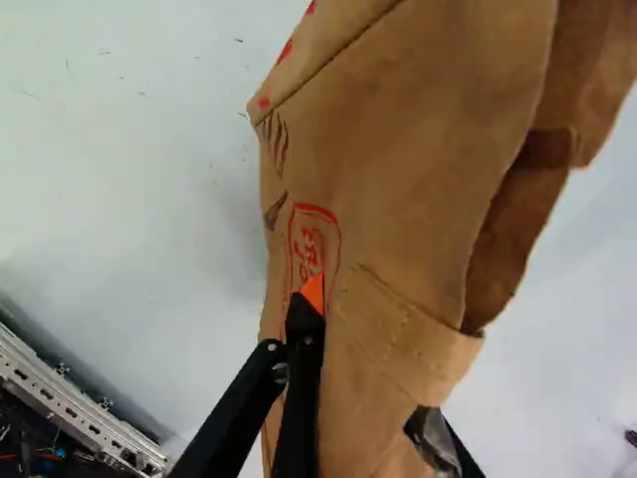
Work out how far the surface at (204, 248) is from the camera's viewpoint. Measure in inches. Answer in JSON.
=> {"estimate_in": 17}
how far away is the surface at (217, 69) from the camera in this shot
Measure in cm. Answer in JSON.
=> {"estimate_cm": 35}
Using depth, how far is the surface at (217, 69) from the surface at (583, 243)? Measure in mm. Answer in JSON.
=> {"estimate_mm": 802}
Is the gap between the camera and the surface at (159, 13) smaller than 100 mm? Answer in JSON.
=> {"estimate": false}
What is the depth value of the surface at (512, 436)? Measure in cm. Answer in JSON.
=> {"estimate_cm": 72}
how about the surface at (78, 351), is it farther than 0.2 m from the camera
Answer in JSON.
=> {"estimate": true}
